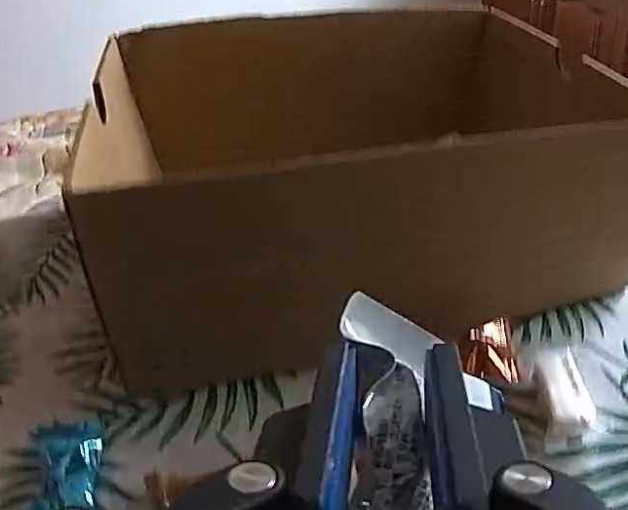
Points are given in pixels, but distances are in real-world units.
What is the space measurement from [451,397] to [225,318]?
181 mm

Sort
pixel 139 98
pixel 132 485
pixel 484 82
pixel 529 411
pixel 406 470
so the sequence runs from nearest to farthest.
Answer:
pixel 406 470 < pixel 132 485 < pixel 529 411 < pixel 139 98 < pixel 484 82

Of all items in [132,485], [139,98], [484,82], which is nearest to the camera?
[132,485]

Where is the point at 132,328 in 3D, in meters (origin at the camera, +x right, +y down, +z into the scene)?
(-0.082, 0.033, 0.261)

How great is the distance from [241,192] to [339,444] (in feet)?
0.498

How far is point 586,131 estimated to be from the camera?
255 mm

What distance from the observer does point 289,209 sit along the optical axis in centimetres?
24.1

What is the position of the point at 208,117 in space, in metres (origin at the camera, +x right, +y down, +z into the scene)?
(-0.083, -0.104, 0.448)

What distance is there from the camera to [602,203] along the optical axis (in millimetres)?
288

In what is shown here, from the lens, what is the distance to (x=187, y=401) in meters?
0.290

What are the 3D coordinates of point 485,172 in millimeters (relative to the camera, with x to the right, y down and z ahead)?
(75, -36, 253)

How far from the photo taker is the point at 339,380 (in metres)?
0.108

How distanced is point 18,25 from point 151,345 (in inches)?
75.56

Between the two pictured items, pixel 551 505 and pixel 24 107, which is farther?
pixel 24 107

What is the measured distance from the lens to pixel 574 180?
0.272 meters

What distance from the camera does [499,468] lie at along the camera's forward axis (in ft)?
0.283

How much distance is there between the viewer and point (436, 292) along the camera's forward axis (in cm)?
29.3

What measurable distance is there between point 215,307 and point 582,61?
273 millimetres

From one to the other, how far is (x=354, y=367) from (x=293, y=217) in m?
0.134

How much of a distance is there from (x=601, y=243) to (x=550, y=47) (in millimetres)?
155

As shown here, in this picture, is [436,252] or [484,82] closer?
[436,252]

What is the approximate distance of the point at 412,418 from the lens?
112 millimetres
